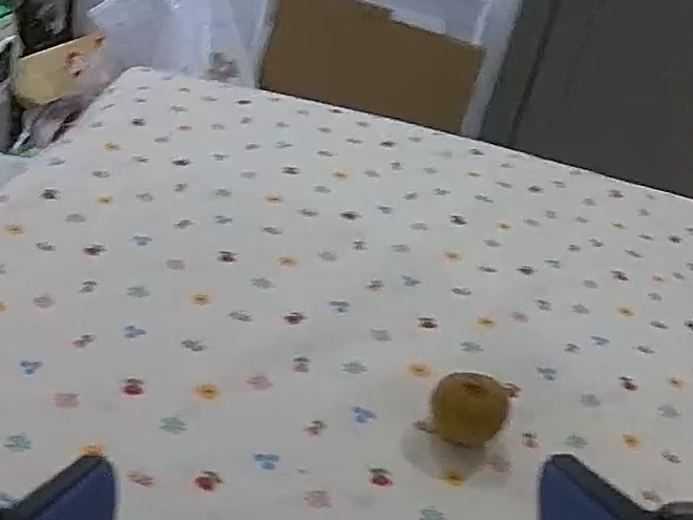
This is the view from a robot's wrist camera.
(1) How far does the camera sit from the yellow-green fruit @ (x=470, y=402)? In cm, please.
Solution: 26.2
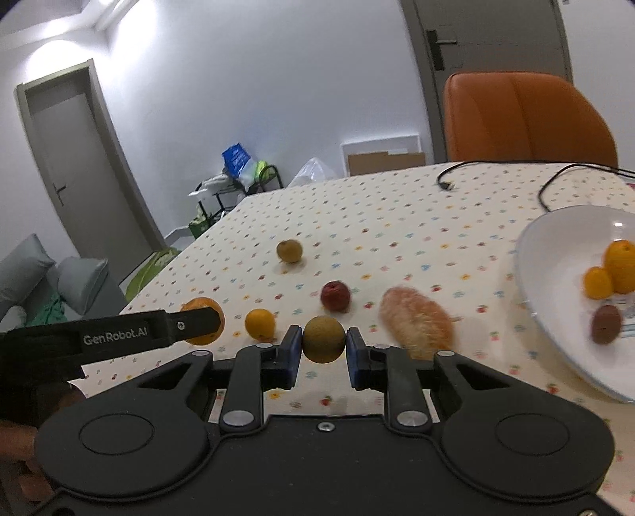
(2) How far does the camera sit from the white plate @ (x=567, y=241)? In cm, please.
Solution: 19.1
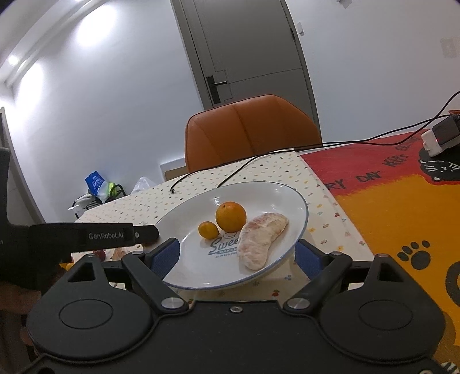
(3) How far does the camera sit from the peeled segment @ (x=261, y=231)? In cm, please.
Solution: 24.5
